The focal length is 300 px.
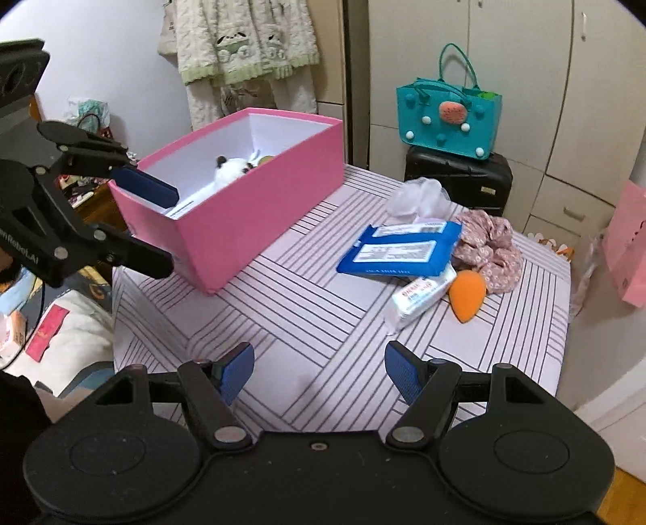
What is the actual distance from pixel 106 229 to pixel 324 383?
8.10 inches

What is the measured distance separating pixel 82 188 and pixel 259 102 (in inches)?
36.67

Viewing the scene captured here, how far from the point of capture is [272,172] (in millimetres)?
315

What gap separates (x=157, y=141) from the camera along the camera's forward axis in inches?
51.40

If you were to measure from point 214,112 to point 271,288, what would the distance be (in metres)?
0.919

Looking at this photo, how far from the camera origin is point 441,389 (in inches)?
3.06

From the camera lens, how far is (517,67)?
60.6cm

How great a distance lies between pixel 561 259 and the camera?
33.5cm

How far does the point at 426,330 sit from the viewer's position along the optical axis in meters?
0.280

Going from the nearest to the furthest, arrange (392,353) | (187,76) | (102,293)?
1. (392,353)
2. (187,76)
3. (102,293)

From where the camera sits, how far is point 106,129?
97.1 centimetres

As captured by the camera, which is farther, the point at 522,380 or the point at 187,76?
the point at 187,76

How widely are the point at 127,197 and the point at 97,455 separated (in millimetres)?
329

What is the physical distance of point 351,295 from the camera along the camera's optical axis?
1.036ft

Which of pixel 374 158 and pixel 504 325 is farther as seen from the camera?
pixel 374 158

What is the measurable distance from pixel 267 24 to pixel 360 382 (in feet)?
3.858

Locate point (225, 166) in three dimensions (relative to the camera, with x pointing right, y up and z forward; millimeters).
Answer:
(-129, 160, 387)

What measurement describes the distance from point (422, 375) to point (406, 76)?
108.4 centimetres

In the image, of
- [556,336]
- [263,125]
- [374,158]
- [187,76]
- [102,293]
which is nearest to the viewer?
[556,336]

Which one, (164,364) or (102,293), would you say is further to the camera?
(102,293)

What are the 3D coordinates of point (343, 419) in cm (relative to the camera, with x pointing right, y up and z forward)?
(2.1, -11.4, 22.8)

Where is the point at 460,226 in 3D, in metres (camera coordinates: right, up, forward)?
(0.147, 0.056, 0.282)

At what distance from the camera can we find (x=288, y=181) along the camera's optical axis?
1.141 feet
